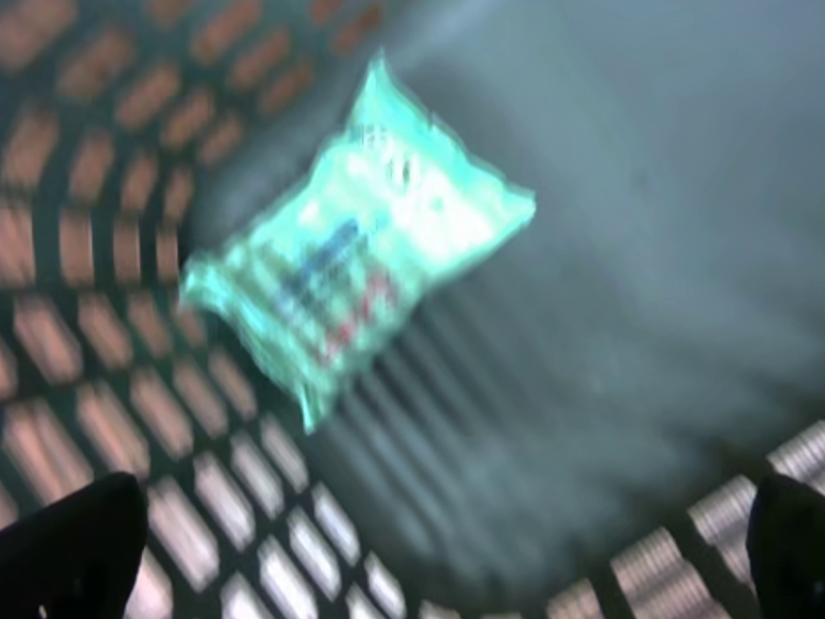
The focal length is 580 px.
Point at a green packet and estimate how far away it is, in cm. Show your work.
Position in the image: (401, 211)
Edges: (252, 355), (454, 137)
Size in the image = √((454 - 252)² + (355 - 137)²) = 297 px
Actual size ≈ 12.0 cm
Distance = focal length × actual size / size in the image = 580 × 12.0 / 297 = 23.4 cm
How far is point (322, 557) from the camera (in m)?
0.21
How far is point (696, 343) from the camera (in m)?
0.24
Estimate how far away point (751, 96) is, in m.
0.23
